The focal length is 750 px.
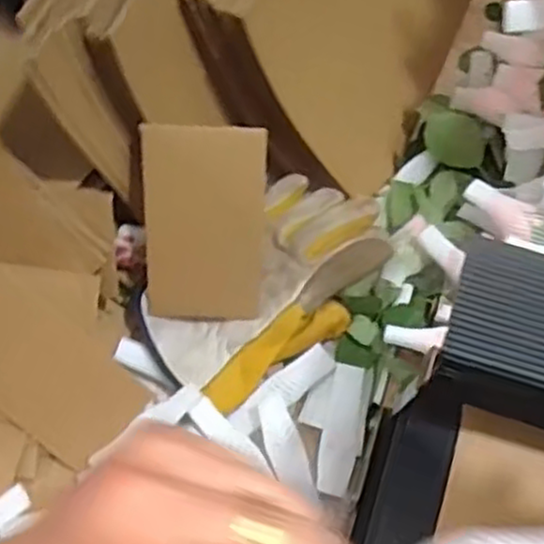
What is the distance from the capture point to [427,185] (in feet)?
1.982

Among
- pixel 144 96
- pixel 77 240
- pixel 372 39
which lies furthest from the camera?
pixel 372 39

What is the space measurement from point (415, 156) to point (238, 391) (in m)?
0.245

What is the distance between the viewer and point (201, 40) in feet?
1.631

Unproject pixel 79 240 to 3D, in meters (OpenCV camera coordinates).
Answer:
(-0.138, -0.022, 0.532)

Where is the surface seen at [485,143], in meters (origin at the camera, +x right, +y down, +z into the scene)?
(0.172, -0.104, 0.614)

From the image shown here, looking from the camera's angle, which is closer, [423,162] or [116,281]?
[116,281]

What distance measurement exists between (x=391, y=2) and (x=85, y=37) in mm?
279

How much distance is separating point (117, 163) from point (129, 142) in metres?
0.017

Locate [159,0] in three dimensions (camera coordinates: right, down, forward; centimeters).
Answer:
(-6.8, -16.4, 45.5)

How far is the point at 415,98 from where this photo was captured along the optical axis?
64.7 centimetres

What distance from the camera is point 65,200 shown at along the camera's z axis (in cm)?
51.7

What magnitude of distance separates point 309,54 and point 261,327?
0.198m

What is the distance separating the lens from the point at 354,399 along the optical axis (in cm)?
53.8

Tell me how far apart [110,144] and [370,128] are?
216 mm

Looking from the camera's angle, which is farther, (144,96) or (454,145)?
(454,145)

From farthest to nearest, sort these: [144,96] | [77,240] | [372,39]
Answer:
[372,39]
[77,240]
[144,96]

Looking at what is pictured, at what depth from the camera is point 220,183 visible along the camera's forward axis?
1.650ft

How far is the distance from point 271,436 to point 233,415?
34 mm

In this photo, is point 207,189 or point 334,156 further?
point 334,156

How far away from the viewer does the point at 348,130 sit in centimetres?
58.5

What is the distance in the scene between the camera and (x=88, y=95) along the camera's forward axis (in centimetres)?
45.8

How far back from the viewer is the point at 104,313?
577 millimetres
